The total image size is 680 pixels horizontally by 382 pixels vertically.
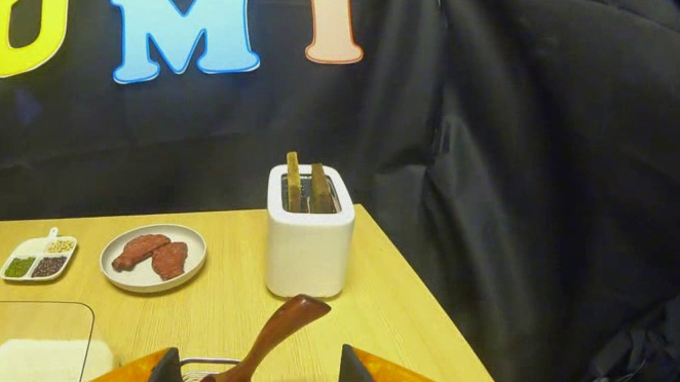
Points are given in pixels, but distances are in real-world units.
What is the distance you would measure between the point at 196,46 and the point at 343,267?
68.8 cm

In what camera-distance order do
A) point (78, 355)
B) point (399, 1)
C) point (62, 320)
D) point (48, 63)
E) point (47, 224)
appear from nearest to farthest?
1. point (78, 355)
2. point (62, 320)
3. point (48, 63)
4. point (47, 224)
5. point (399, 1)

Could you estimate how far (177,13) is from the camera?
63.8 cm

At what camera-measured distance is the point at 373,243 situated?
2.196ft

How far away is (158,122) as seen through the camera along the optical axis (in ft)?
2.402

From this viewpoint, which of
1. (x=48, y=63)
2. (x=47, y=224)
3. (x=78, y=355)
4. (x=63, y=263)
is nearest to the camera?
(x=78, y=355)

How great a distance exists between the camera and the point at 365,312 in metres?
0.470

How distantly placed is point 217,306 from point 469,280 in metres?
0.771

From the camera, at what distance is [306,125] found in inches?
36.45

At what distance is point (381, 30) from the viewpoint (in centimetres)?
89.7

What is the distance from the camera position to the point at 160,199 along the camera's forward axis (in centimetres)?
81.0

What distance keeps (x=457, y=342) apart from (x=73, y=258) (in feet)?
2.406

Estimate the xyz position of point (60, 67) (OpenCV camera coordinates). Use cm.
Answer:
(-65.2, -38.0, 53.4)

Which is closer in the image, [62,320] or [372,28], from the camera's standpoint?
[62,320]

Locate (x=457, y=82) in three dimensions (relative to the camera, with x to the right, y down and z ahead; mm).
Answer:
(390, -386, 947)

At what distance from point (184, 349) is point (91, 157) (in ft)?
2.103

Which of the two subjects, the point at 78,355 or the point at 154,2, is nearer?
the point at 78,355

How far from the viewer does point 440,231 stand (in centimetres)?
104.7

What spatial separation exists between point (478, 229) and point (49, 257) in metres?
1.115

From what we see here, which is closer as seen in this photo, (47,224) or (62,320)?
(62,320)

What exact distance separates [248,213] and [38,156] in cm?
60.4

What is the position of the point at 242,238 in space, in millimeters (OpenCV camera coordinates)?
(-199, 112, 653)

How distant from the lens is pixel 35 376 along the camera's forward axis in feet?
0.679
